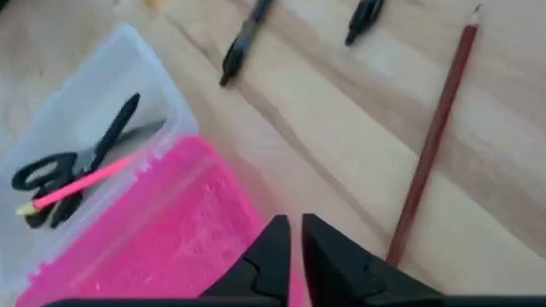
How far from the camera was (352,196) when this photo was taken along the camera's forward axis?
201 millimetres

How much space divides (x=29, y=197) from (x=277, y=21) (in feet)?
0.92

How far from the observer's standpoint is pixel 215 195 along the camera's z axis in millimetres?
233

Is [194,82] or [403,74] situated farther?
[194,82]

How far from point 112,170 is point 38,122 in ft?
0.31

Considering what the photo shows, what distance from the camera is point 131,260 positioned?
0.25 metres

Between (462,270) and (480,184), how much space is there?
46 millimetres

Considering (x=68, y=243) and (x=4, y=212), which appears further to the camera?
(x=4, y=212)

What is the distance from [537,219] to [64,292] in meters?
0.32

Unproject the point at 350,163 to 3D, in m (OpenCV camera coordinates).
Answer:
(0.048, 0.006, 0.207)

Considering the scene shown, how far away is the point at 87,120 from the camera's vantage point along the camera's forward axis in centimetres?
30.9

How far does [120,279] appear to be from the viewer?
24.5cm

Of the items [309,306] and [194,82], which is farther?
[194,82]

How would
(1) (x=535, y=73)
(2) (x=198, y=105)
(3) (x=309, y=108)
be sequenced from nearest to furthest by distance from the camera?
(1) (x=535, y=73), (3) (x=309, y=108), (2) (x=198, y=105)

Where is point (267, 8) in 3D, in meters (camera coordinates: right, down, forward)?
(-0.004, -0.116, 0.269)

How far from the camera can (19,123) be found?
381 millimetres

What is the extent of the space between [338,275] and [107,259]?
24.3 centimetres

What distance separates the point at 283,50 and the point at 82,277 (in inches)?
9.37

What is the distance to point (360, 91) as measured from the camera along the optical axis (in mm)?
217

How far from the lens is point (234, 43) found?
0.26 metres

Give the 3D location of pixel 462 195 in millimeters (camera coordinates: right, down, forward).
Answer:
(101, 23, 177)

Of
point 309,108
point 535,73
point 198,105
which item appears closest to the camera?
point 535,73

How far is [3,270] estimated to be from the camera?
0.26 m
